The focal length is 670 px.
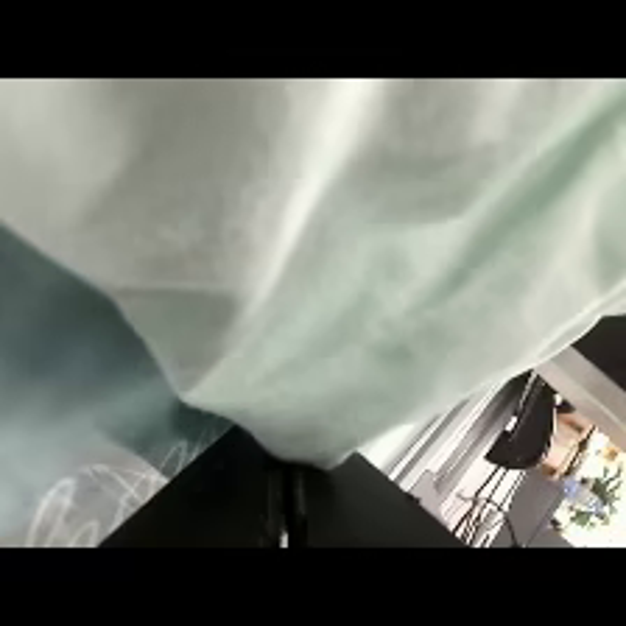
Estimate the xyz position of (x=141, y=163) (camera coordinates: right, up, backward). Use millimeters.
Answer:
(-24, 25, -105)

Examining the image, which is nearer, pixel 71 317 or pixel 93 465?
pixel 71 317

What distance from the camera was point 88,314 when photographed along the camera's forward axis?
12.5cm

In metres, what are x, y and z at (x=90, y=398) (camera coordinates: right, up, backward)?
(-0.041, -0.015, -0.138)

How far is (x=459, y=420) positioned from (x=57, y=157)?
1.183 ft

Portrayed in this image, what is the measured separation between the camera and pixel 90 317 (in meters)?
0.13

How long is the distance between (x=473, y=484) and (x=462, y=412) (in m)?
0.28

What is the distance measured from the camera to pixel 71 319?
123 millimetres

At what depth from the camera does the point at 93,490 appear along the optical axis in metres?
0.15

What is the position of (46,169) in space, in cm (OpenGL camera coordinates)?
(-3.7, 2.3, -10.0)

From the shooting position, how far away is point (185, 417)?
170 millimetres

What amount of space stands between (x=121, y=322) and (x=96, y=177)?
0.04 meters

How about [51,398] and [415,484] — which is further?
[415,484]

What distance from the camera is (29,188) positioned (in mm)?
101

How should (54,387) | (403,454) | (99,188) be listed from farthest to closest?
(403,454)
(54,387)
(99,188)

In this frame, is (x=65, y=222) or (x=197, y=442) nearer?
(x=65, y=222)

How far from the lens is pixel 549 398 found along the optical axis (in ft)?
1.83

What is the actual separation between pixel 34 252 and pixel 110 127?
2.5 cm

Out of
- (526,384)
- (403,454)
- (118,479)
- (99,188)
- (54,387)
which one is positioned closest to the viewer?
(99,188)

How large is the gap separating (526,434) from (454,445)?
120 mm

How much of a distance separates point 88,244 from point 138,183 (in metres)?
0.01

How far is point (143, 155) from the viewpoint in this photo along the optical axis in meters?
0.10

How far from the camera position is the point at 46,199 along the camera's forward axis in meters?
0.10
